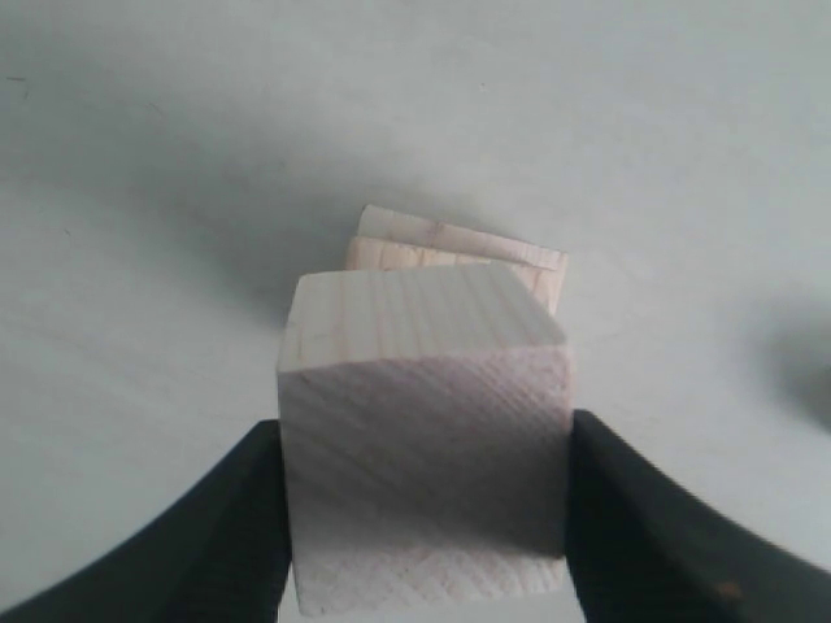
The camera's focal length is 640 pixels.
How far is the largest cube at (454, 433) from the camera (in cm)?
10.7
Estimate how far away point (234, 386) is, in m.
0.334
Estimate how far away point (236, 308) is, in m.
0.331
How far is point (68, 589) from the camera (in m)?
0.071
